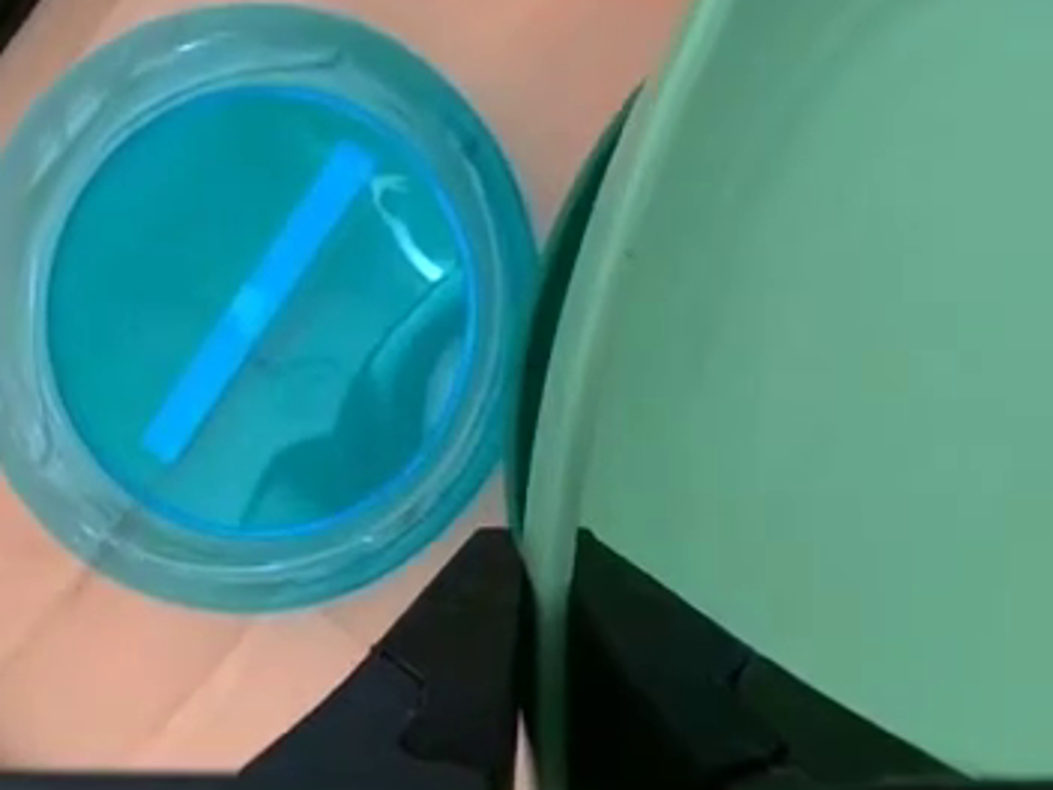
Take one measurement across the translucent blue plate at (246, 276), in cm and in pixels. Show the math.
True span ≈ 15.9 cm
Edge pixels: (186, 603), (298, 9)
Apparent span = √((298 - 186)² + (603 - 9)²) = 604 px
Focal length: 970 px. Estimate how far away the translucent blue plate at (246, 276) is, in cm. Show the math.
Depth = focal length · true span / apparent span = 970 · 15.9 / 604 = 25.5 cm
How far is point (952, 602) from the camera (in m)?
0.133
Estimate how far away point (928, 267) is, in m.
0.124
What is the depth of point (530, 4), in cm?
25.2
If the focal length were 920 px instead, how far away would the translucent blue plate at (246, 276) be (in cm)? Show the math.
Depth = focal length · true span / apparent span = 920 · 15.9 / 604 = 24.2 cm
